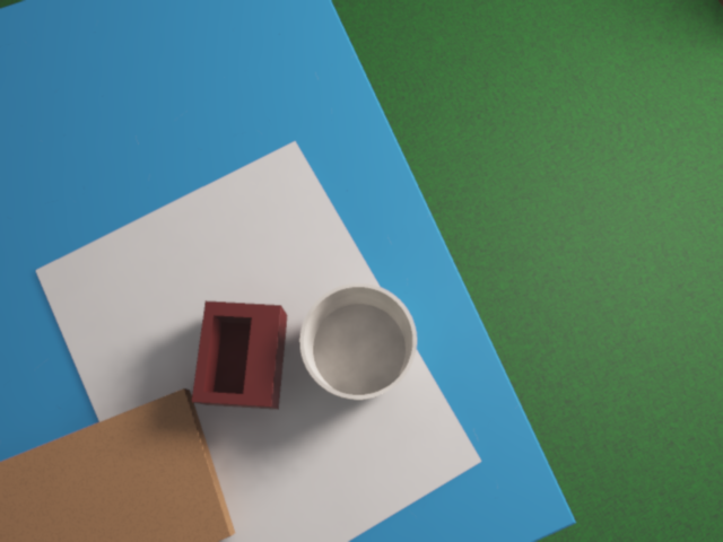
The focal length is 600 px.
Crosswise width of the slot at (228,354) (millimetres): 43
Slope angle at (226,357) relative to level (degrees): 0
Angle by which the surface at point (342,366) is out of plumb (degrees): 90
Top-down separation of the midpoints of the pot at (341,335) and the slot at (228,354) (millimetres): 143
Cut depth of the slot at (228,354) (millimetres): 42
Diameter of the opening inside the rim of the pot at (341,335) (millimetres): 116
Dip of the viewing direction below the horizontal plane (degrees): 74
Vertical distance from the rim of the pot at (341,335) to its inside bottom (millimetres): 68
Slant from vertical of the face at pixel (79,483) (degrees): 90
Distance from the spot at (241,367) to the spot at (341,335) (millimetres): 122
